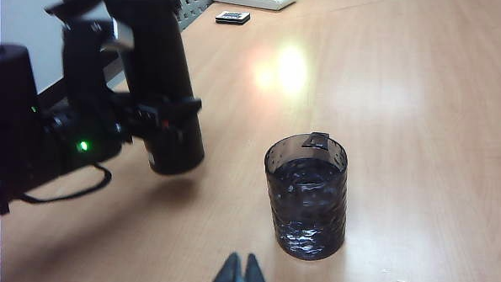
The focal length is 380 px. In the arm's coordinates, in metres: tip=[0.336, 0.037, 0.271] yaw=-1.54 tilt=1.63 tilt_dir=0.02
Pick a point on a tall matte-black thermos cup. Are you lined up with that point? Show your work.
Tall matte-black thermos cup: at (164, 84)
Going straight down, the gripper lands: below the image
Gap right in the image: about -0.123 m
Gap up in the image: about 0.297 m
Image right, in the arm's axes = (cos(yaw), sin(yaw)) = (cos(-1.54), sin(-1.54)) = (0.031, -1.000)
Image up, in the arm's axes = (-sin(yaw), cos(yaw)) = (1.000, 0.031)
Move = gap right * image right + gap up * image up = -0.123 * (0.031, -1.000) + 0.297 * (1.000, 0.031) = (0.293, 0.132) m
New position = tip + move = (0.336, 0.037) + (0.293, 0.132) = (0.629, 0.169) m
Distance to move = sqrt(0.293^2 + 0.132^2) = 0.321 m
Lined up (within 0.02 m)? 0.321 >= 0.02, so no
